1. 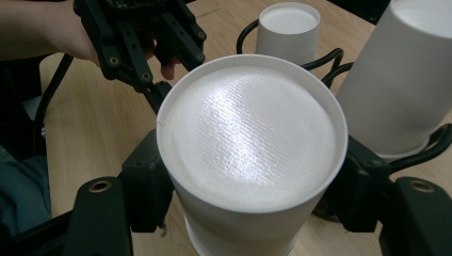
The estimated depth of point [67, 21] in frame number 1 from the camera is 203 mm.
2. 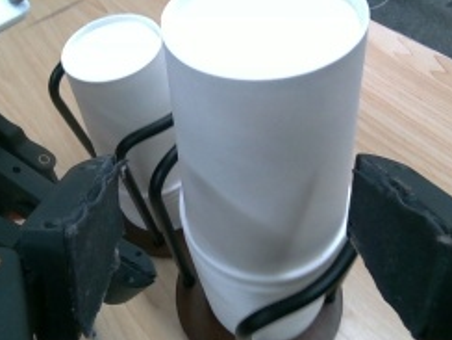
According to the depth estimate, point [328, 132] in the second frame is 103 mm from the camera.
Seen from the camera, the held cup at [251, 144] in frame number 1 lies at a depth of 71 mm.
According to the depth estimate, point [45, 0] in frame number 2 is 516 mm from the camera.
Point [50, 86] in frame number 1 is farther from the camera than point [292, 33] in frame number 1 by 133 mm.
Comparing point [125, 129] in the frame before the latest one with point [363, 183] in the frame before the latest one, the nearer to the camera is point [363, 183] in the frame before the latest one.
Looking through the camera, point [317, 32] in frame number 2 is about 106 mm away.
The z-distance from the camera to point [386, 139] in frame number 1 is 156 mm.
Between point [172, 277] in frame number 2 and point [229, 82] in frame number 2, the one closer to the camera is point [229, 82] in frame number 2.
